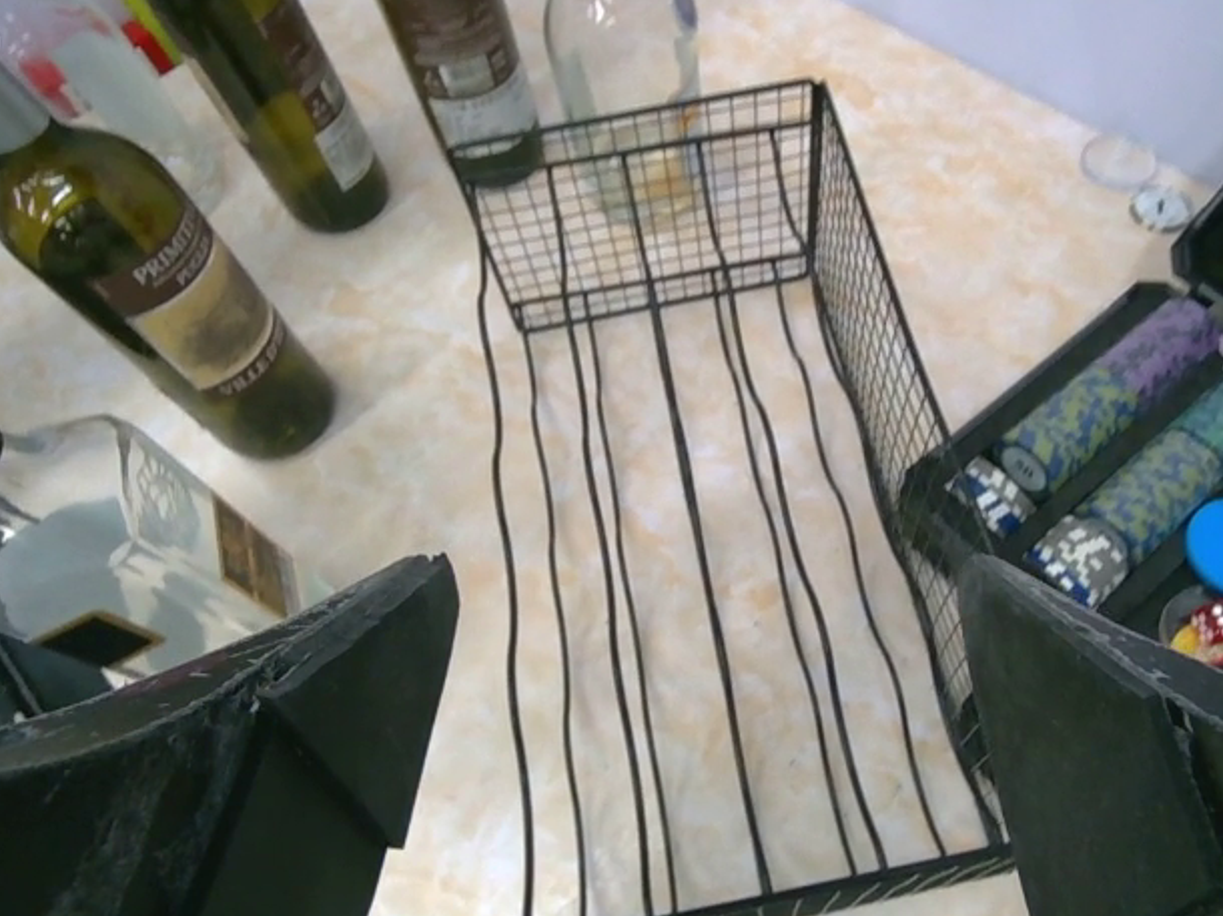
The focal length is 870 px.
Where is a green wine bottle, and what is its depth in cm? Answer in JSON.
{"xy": [448, 21], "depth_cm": 50.7}
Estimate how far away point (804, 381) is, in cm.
51.4
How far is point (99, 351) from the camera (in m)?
0.579
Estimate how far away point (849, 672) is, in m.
0.448
